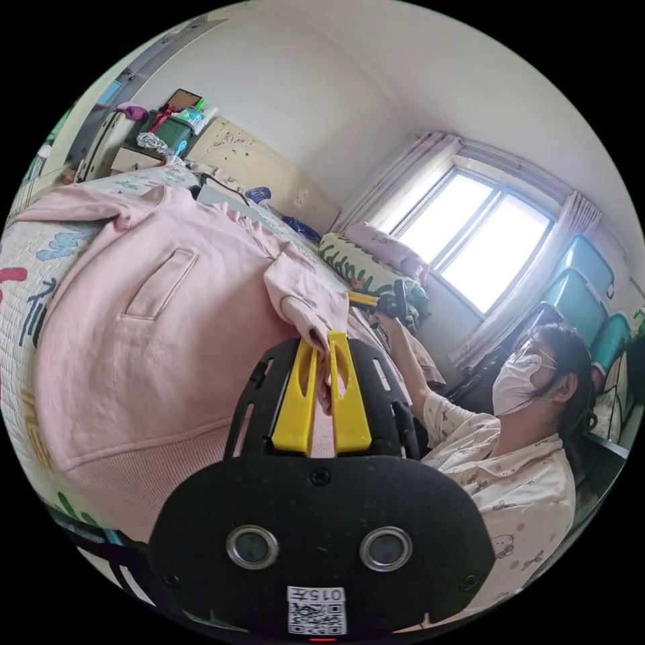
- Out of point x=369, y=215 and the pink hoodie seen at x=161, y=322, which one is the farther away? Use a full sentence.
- Between point x=369, y=215 and the pink hoodie seen at x=161, y=322, the more distant from the lens is point x=369, y=215.
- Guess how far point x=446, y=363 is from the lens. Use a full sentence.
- From where the picture was taken, point x=446, y=363 is about 1.32 meters away.
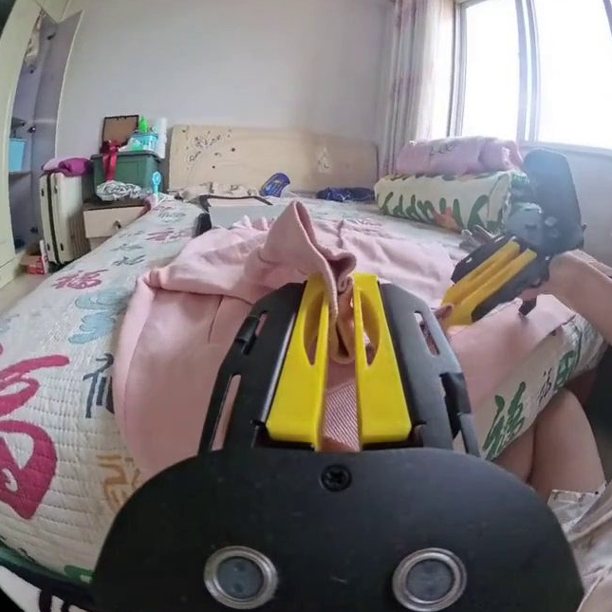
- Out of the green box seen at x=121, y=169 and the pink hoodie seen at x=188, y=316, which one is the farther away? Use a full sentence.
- Between the green box seen at x=121, y=169 and the pink hoodie seen at x=188, y=316, the more distant from the lens is the green box.
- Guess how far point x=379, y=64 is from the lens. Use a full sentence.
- From where the picture was taken, point x=379, y=64 is about 2.01 meters away.
